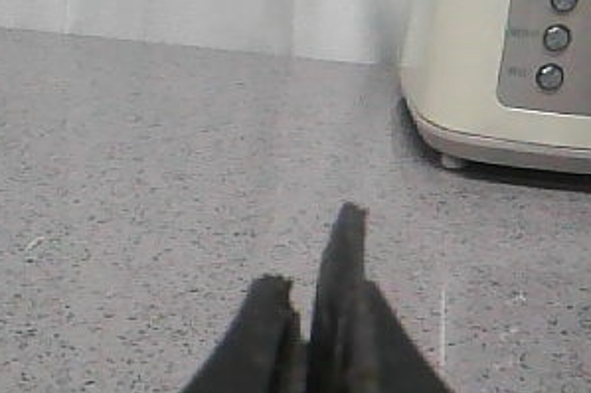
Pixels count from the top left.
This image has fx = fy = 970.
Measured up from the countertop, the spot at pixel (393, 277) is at 0 inches.
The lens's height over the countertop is 7 inches.
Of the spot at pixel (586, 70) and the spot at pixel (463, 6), the spot at pixel (463, 6) is higher.
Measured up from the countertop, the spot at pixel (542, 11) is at 4 inches.
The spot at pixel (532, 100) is 2 inches above the countertop.
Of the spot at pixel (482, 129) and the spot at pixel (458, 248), the spot at pixel (482, 129) is higher.
